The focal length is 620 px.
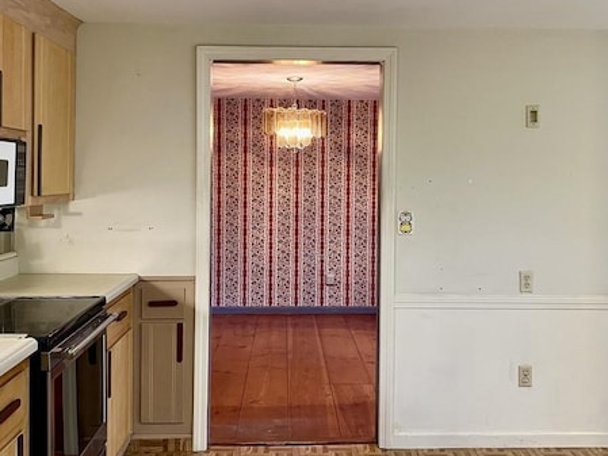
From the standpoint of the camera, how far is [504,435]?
3237 mm

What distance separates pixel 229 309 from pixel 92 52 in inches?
144

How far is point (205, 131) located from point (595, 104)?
6.53 ft

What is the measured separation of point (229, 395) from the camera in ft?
13.1

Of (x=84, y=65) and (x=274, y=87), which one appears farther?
(x=274, y=87)

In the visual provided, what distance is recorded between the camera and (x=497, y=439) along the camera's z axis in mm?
3235

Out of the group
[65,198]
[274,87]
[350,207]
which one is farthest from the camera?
[350,207]

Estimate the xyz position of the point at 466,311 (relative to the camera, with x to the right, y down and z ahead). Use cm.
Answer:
(83, 43, 320)

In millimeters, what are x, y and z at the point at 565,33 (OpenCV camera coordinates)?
(1332, -994, 3109)

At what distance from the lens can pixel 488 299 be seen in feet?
10.5

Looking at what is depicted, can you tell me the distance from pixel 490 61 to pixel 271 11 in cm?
115

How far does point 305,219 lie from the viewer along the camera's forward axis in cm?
627

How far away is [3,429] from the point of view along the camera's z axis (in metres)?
1.80

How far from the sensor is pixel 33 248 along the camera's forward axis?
318 centimetres

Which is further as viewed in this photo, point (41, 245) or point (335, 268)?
point (335, 268)

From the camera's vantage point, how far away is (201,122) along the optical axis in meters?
3.13

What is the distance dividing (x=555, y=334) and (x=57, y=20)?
2872 millimetres

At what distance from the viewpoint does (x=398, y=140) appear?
314 cm

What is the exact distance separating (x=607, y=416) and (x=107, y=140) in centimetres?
292

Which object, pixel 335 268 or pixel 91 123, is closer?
pixel 91 123

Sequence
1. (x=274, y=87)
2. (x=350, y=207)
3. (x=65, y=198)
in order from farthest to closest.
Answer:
(x=350, y=207) > (x=274, y=87) > (x=65, y=198)

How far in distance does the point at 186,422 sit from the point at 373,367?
1.78 meters

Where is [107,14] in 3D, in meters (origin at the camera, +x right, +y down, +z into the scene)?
(-0.93, -1.02, 2.93)
